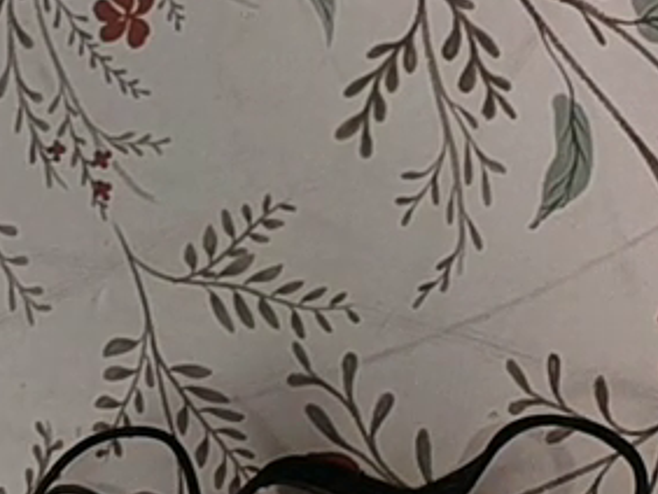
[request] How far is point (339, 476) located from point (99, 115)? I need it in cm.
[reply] 8.7
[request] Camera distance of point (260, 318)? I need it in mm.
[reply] 154
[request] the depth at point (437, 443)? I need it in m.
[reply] 0.153
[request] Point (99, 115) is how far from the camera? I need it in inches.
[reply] 6.2
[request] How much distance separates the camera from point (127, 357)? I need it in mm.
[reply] 154
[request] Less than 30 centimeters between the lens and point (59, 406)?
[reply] Yes
